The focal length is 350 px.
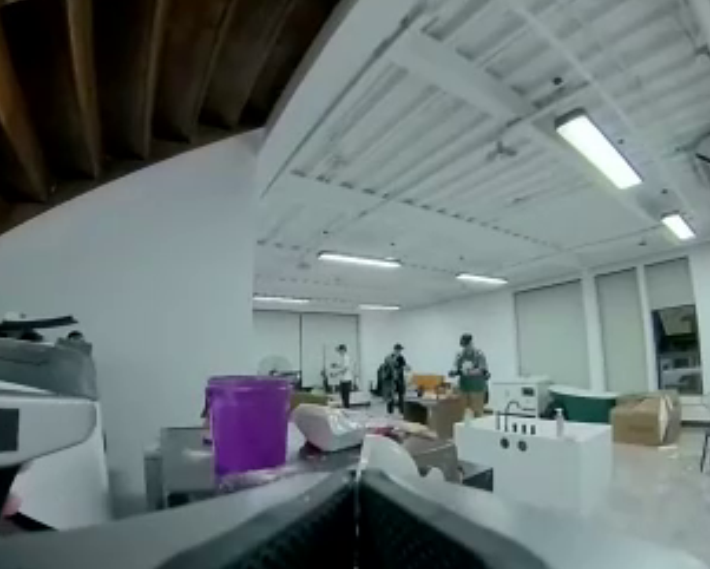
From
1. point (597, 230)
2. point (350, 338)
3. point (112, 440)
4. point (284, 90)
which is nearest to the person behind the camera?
point (112, 440)

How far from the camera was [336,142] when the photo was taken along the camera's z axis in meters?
2.535

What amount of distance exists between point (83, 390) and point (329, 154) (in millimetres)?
2441

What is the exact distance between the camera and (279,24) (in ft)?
4.258

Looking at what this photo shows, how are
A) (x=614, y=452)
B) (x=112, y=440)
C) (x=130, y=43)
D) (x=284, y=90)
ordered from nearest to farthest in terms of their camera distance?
1. (x=130, y=43)
2. (x=112, y=440)
3. (x=284, y=90)
4. (x=614, y=452)

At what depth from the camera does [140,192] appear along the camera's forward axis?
5.629 feet

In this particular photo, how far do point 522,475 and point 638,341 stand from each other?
10.825 feet

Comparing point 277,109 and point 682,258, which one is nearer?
point 277,109

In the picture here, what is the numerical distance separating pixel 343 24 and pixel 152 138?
1.159 meters

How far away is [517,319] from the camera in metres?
5.759

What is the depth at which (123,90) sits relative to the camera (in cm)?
120.7

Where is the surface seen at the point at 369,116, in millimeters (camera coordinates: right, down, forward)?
(92, -1110, 2245)

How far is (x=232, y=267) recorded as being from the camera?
6.683 ft

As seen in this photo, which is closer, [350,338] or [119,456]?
[119,456]

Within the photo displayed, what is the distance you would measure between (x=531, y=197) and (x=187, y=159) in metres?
3.093

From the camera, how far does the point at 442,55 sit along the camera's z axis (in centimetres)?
162.0

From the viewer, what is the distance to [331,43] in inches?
54.91

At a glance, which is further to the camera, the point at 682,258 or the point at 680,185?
the point at 682,258

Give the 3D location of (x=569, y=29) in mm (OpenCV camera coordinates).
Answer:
(1076, -1303, 1429)

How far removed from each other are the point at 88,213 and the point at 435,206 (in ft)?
9.898

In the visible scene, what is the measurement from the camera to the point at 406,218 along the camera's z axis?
369.1 centimetres

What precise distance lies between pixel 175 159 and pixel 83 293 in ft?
2.881

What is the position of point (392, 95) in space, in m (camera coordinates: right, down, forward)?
(0.229, -1.164, 2.055)
